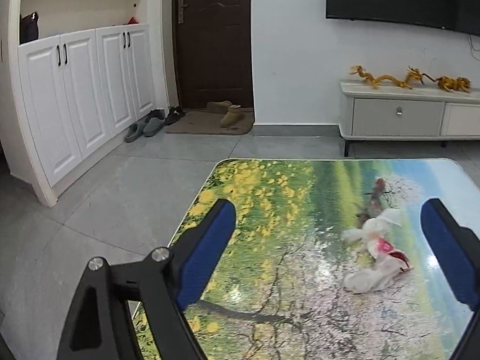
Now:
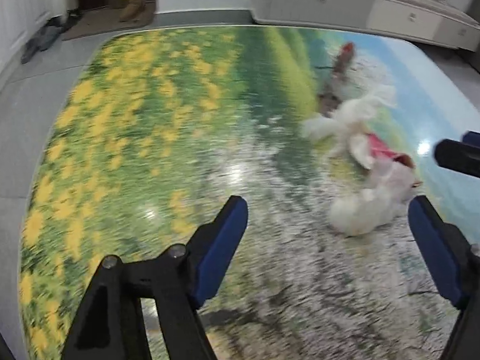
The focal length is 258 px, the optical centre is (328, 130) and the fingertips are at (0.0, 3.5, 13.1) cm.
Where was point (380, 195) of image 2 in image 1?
[377, 273]
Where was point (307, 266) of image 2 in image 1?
[326, 304]
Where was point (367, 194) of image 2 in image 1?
[368, 272]
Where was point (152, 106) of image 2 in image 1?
[255, 214]
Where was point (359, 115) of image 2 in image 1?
[374, 228]
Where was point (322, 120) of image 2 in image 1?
[354, 230]
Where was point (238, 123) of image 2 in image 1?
[306, 229]
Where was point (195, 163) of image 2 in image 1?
[279, 248]
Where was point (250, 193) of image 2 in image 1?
[306, 266]
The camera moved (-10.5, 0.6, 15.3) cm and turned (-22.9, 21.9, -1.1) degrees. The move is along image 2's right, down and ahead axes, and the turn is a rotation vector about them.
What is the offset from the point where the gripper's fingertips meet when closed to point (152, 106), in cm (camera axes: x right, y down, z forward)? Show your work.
Match in image 1: (255, 214)
Lens distortion: too large to triangulate
Depth by eye: about 21.9 cm
Right of the camera: about -18.1 cm
Down from the camera: about -2.4 cm
Offset = (right, down, depth) - fingertips = (-18.1, -2.4, 21.9) - (0.0, 3.5, 13.1) = (-18.1, -5.9, 8.8) cm
Between the fingers? no
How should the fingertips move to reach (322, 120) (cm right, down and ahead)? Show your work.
Match in image 1: (354, 230)
Lens distortion: small
Without the rotation = (354, 230) rotated by (22.9, -21.9, 1.1) degrees = (253, 122)
Disparity in x = 253 - 322 = -69 px
Pixels from centre = 253 - 328 = -75 px
Depth = (focal length * move right - pixels from centre * move ahead) / disparity = (258 * (-10.5) - (-75) * 15.3) / (-69) = (-2709 - (-1147.5)) / (-69) = -1561.5 / (-69) = 22.6 cm
Right of the camera = (x - centre x) * depth / focal length = (322 - 328) * 22.6 / 258 = -0.5 cm
Down from the camera = (y - centre y) * depth / focal length = (120 - 130) * 22.6 / 258 = -0.9 cm
Offset = (right, down, depth) - fingertips = (-0.5, -0.9, 22.6) - (0.0, 3.5, 13.1) = (-0.5, -4.4, 9.5) cm
Between the fingers? no
